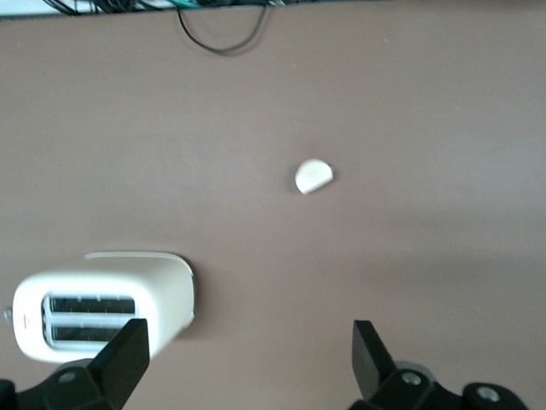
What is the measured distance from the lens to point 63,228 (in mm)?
640

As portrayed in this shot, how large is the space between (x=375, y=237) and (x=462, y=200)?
6.02 inches

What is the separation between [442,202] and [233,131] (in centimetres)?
37.1

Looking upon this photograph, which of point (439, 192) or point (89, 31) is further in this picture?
point (89, 31)

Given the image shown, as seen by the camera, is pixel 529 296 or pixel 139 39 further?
pixel 139 39

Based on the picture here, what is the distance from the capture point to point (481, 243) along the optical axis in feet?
1.859

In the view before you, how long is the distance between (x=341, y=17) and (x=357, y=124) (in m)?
0.179

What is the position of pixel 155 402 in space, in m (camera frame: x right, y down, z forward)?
(-0.220, 0.368, 0.636)

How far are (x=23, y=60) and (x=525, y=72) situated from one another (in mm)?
867

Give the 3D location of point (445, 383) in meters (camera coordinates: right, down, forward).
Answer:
(0.292, 0.303, 0.580)

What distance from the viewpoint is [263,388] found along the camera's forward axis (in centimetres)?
61.3

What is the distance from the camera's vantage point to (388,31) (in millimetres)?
568

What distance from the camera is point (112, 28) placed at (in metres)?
0.616

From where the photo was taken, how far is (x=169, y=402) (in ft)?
2.077

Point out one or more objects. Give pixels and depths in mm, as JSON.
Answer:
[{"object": "cream toaster", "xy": [108, 305], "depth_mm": 498}]

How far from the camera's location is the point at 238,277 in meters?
0.610

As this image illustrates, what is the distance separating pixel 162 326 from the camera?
486mm
